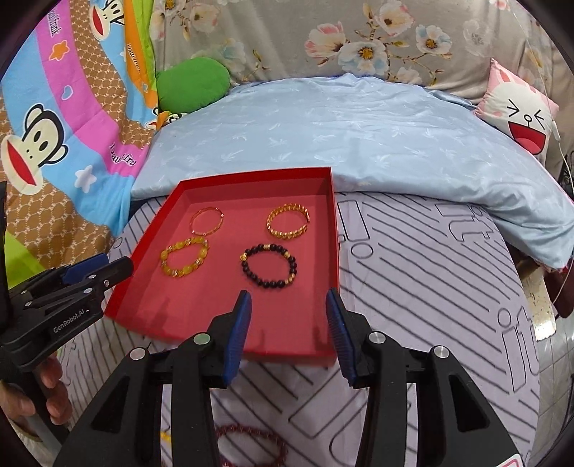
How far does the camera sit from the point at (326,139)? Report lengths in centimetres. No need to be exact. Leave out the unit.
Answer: 38
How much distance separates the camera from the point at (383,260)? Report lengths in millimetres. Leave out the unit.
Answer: 234
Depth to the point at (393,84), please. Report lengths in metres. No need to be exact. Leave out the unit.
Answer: 0.68
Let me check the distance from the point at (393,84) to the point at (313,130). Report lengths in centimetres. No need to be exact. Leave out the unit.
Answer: 64
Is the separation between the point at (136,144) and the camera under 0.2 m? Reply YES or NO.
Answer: NO.
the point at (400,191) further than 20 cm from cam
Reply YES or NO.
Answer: YES.
